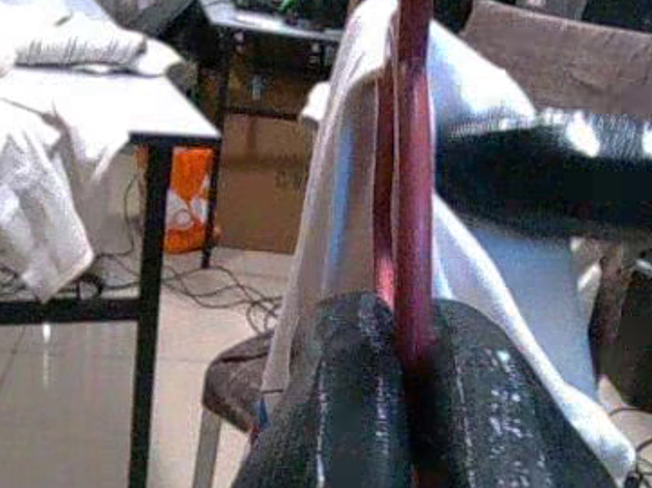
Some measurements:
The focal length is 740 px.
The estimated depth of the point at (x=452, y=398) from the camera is 0.07 m.
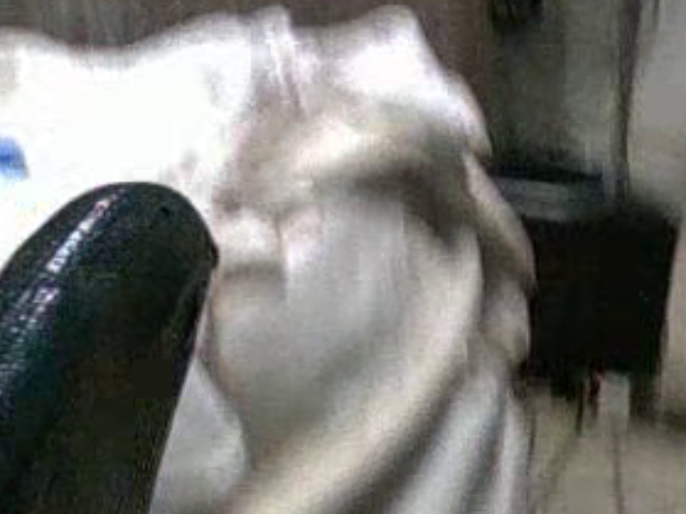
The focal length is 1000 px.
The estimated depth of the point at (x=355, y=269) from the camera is 0.34 m.
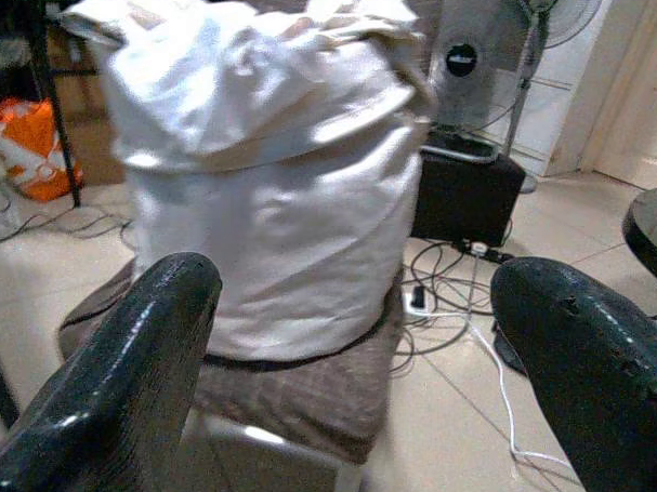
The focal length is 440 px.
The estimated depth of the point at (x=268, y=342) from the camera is 0.48 m.
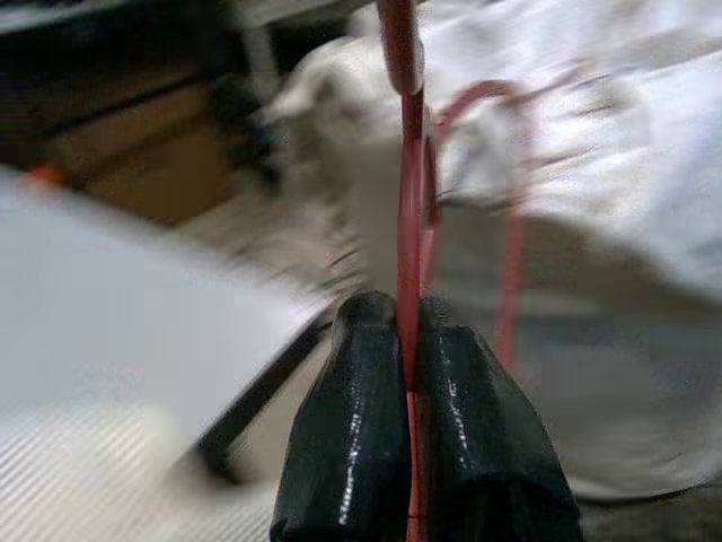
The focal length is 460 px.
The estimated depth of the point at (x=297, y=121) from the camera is 0.39 m.
